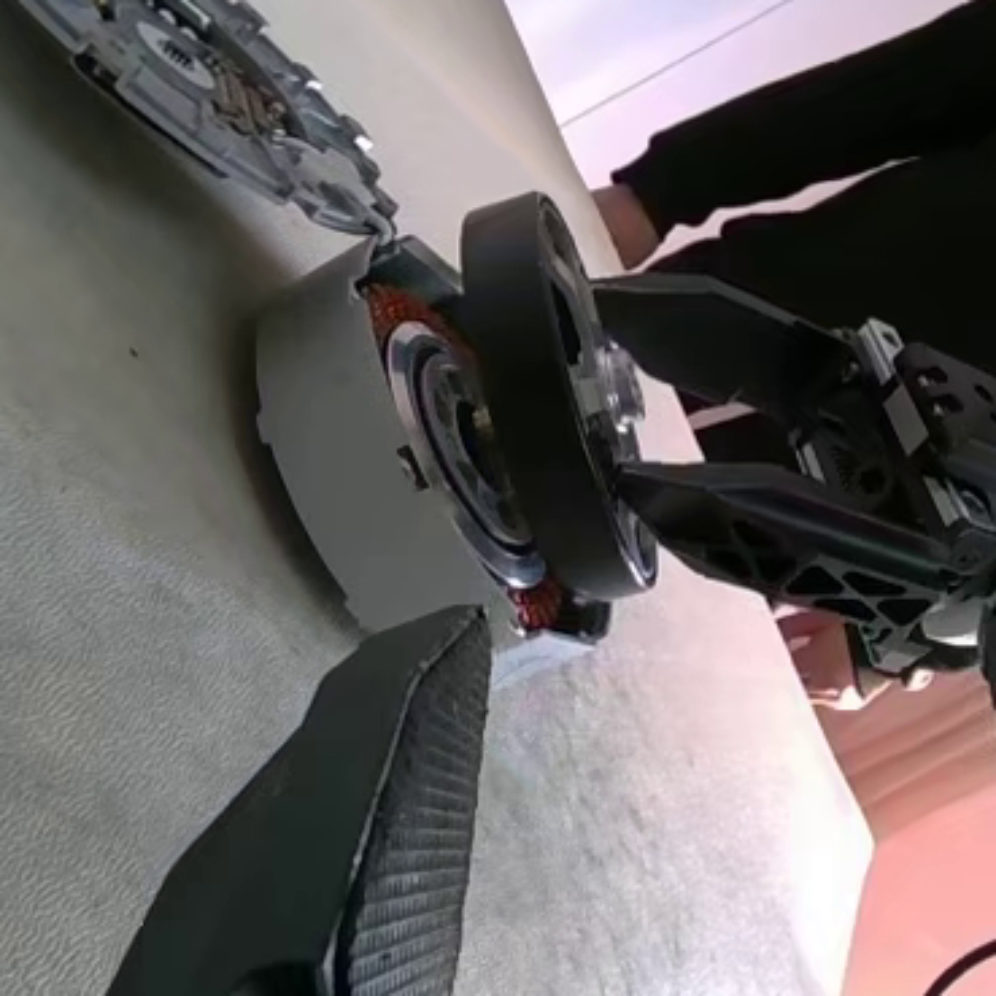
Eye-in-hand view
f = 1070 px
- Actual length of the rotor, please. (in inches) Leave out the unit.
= 3.4
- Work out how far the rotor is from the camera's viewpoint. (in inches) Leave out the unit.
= 8.0
